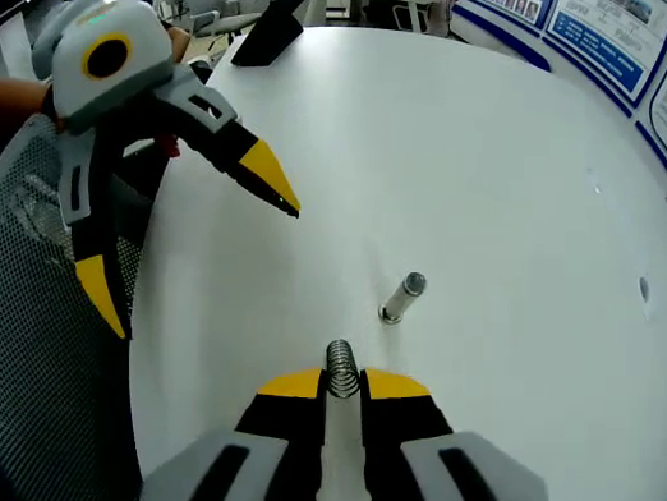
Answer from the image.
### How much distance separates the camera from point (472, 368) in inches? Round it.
6 inches

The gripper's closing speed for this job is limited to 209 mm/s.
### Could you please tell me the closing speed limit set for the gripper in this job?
The closing speed limit is 209 mm/s.

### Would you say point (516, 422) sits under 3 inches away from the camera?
no

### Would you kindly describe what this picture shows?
A gripper with black and yellow fingertips holds a small spring above a white table where a short metal pin stands, while a second similar gripper is visible at the upper left.

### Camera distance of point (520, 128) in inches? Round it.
12 inches

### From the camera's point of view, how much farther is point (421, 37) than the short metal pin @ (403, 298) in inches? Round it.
13 inches

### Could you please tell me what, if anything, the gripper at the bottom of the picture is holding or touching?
It is holding a small metal coil spring between its fingertips.

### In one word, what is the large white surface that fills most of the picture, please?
Table

